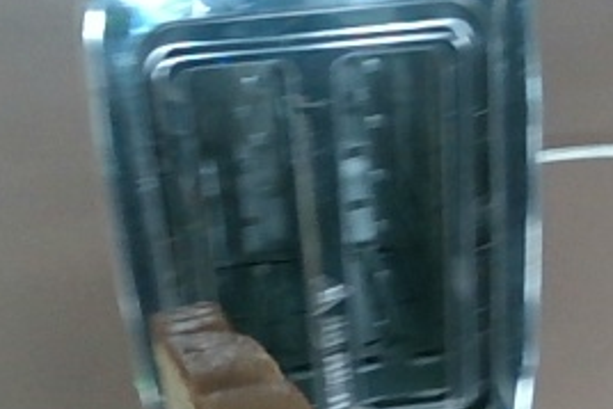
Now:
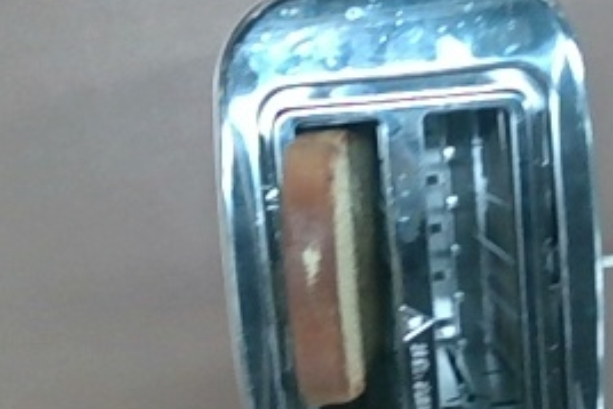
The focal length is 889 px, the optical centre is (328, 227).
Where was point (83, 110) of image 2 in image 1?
out of view
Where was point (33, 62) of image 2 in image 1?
out of view
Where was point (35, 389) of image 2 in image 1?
out of view
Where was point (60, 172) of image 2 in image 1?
out of view
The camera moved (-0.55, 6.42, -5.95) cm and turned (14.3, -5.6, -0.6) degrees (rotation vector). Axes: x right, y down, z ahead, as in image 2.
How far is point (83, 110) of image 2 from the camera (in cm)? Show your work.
Match in image 1: out of view, so can't triangulate
Depth by eye ≈ 53.9 cm
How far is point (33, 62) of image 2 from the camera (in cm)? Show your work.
Match in image 1: out of view, so can't triangulate
Depth by eye ≈ 53.6 cm
